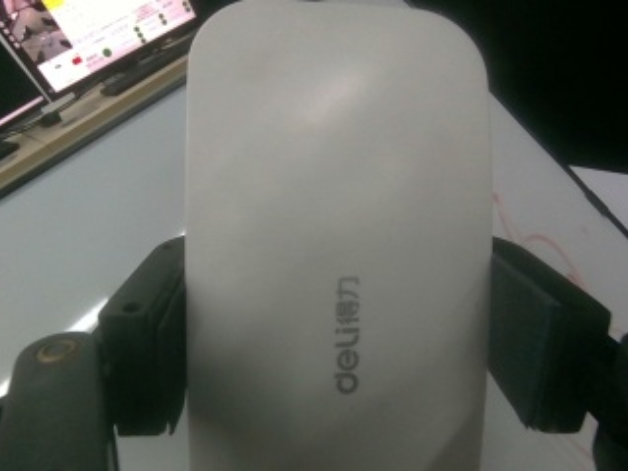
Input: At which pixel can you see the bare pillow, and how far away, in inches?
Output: Not in the image
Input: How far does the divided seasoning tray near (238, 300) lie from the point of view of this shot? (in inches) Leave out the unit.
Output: No divided seasoning tray in this image
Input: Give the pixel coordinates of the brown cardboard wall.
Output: Brown cardboard wall not found
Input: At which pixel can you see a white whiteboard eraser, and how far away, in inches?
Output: (338, 246), 3 in
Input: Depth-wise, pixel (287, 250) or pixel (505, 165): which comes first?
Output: pixel (287, 250)
